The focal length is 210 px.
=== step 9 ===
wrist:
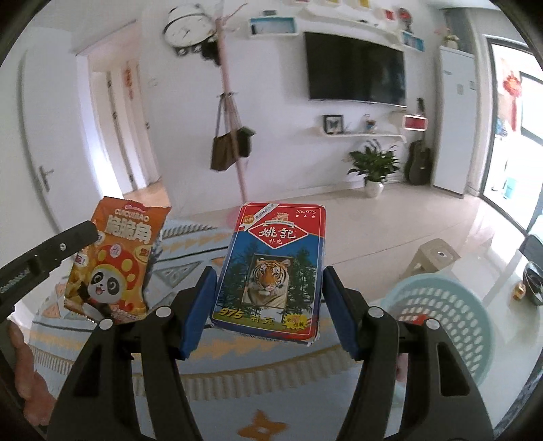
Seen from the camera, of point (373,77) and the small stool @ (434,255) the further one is point (373,77).
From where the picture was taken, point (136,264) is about 0.12 meters away.
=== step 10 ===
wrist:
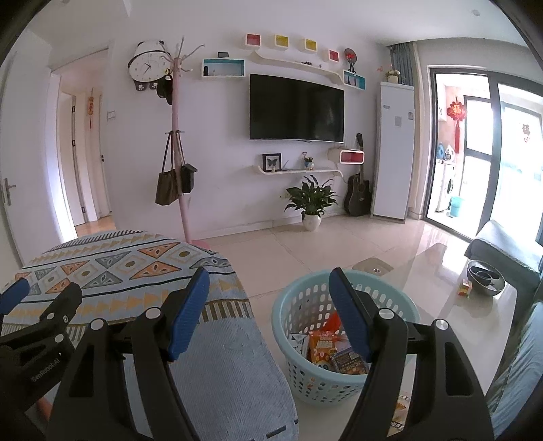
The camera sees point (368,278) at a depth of 0.39 meters.
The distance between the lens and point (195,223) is 1.83 meters.
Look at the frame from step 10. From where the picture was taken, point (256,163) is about 1.87 meters away.
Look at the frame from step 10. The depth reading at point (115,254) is 0.31 meters.
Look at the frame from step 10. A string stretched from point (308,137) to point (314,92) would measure 0.48 meters.
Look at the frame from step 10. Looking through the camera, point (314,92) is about 1.77 meters away.
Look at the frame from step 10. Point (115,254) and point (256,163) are 1.68 meters apart.
